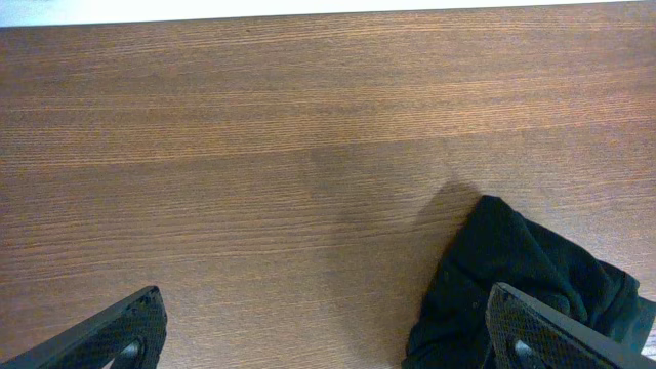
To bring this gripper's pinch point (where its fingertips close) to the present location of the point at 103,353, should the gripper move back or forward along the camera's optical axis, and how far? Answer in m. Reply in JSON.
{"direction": "back", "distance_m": 0.025}

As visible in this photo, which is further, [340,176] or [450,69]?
[450,69]

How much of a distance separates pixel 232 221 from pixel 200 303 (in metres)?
0.086

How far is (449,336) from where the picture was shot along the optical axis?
311mm

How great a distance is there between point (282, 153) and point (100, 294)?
22.4 cm

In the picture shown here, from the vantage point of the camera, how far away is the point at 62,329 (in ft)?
1.031

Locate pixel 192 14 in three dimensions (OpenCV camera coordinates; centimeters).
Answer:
(-14.4, -17.9, 34.7)

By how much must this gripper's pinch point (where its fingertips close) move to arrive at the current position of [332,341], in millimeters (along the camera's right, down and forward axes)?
(4, 126, 243)

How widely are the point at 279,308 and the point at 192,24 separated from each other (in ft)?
1.017

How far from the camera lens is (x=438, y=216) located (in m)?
0.361

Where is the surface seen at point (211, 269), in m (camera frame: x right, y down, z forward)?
(-0.118, 0.084, 0.332)

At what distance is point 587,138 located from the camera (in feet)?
1.269

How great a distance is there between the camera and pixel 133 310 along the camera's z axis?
0.080 m

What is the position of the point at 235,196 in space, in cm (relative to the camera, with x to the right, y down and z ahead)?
(-9.6, 1.2, 34.0)

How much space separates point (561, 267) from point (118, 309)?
0.346 metres

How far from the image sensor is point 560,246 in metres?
0.309

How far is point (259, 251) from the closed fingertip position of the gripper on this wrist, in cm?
25.5

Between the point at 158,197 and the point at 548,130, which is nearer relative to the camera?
the point at 158,197

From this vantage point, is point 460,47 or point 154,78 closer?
point 154,78

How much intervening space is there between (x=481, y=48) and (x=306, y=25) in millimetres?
202

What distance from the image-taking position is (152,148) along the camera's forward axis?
336 millimetres

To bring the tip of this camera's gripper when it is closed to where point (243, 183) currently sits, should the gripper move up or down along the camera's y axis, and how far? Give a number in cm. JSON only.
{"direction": "up", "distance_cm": 3.5}

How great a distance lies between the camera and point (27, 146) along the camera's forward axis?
12.76 inches

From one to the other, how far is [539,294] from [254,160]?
287mm

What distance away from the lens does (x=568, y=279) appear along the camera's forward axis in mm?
295
